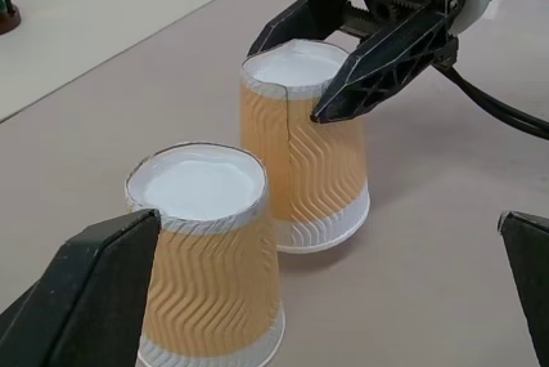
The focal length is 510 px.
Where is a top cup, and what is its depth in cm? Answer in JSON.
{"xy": [314, 161], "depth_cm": 23.4}
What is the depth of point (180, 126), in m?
0.388
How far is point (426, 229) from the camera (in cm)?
30.2
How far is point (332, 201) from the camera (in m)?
0.250
